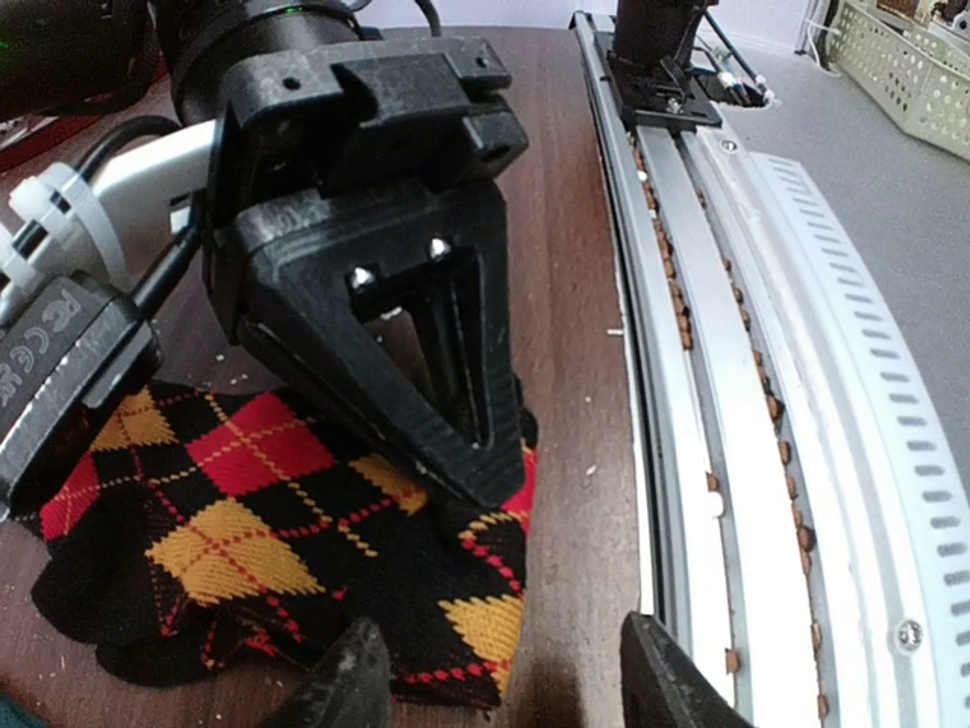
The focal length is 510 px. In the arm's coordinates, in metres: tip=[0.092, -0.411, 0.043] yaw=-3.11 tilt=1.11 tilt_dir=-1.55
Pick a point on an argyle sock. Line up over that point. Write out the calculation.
Argyle sock: pixel (229, 517)
Where the gripper would land: (503, 646)
Error right in the image ≈ -0.077 m
Error up in the image ≈ 0.029 m
Image right, in the arm's axes = (cos(yaw), sin(yaw)) = (cos(-3.11), sin(-3.11)) = (-1.000, -0.032)
Image up, in the arm's axes = (-sin(yaw), cos(yaw)) = (0.032, -1.000)
Move = error right · image right + error up · image up = -0.077 · (-1.000, -0.032) + 0.029 · (0.032, -1.000) = (0.078, -0.027) m
Goal = tip + move = (0.092, -0.411) + (0.078, -0.027) = (0.170, -0.438) m
Length of the move = √(0.078² + (-0.027)²) = 0.083 m
Lined up already (within 0.02 m)? 0.083 ≥ 0.02, so no
